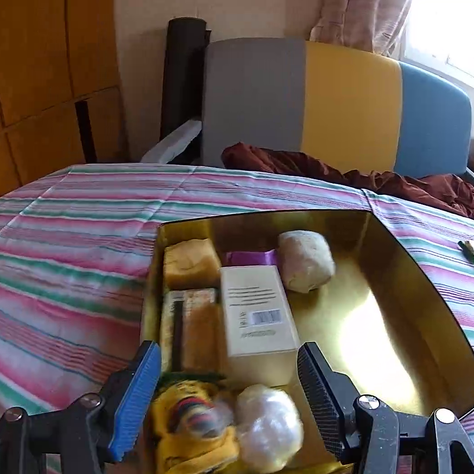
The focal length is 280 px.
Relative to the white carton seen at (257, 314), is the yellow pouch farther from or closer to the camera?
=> closer
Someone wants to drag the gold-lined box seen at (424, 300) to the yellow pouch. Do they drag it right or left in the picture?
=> left
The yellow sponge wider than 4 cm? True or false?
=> true
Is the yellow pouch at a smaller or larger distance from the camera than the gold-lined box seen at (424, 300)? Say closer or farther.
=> closer
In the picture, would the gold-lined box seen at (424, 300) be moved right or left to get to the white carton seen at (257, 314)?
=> left
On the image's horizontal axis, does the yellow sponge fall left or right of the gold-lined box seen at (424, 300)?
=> left
